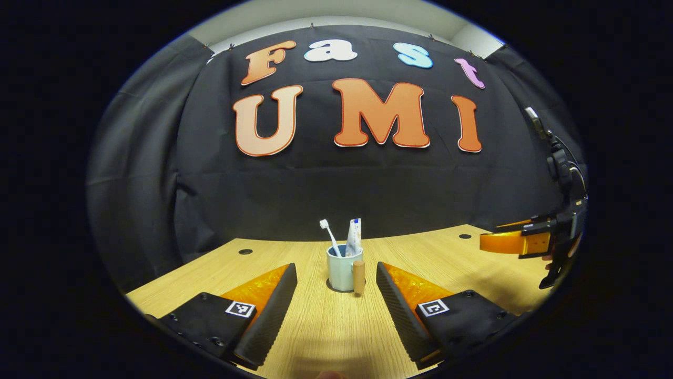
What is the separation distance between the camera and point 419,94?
52.8cm

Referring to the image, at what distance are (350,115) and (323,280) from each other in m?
0.62

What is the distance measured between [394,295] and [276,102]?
0.75 m

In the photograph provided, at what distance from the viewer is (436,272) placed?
0.35m

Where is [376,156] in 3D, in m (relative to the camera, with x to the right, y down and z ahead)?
(0.150, -0.157, 0.596)

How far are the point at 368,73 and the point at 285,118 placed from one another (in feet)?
1.35

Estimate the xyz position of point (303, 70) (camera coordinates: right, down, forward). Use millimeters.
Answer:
(-141, -607, 533)

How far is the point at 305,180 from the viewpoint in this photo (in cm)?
62.1

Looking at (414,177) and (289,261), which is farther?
(414,177)

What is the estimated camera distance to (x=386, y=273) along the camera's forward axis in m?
0.12

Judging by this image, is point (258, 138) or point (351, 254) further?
point (258, 138)

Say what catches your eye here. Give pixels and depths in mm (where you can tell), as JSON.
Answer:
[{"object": "toothpaste", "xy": [354, 237], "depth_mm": 351}, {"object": "toothbrush", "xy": [330, 237]}, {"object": "little wooden handle", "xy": [358, 277], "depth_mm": 292}]

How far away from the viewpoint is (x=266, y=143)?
590 millimetres

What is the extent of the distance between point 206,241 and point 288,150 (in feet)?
2.02

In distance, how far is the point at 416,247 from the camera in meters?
0.54

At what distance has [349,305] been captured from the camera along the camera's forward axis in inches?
10.96

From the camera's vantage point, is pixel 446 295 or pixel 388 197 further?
pixel 388 197

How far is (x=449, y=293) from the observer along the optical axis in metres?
0.08
